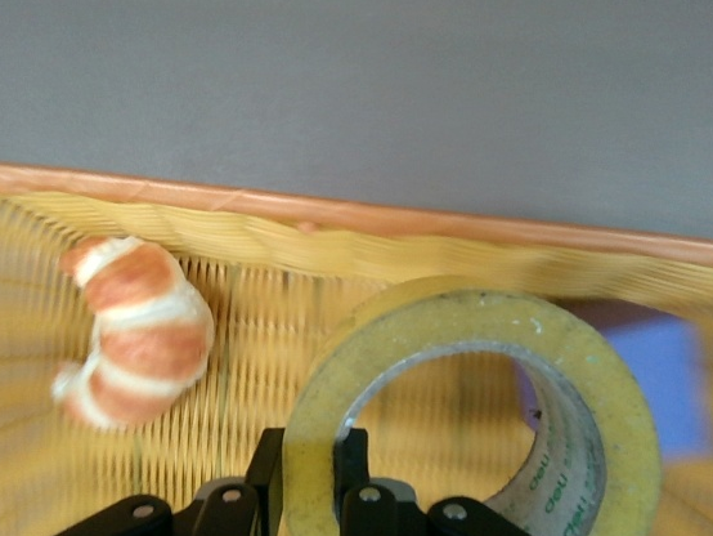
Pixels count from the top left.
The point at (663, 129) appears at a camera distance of 27.6 centimetres.
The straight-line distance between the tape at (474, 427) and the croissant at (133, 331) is 19.3 centimetres.
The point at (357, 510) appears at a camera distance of 11.1 centimetres.
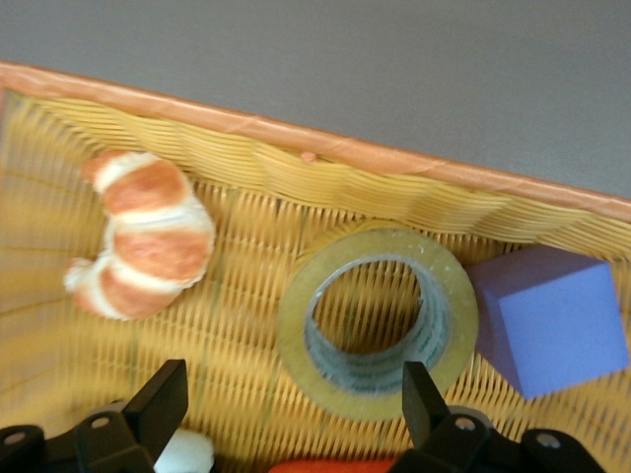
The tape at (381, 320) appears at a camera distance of 26.4 centimetres.
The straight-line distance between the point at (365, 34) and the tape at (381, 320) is 18.8 centimetres.
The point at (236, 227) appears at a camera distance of 25.2 centimetres.
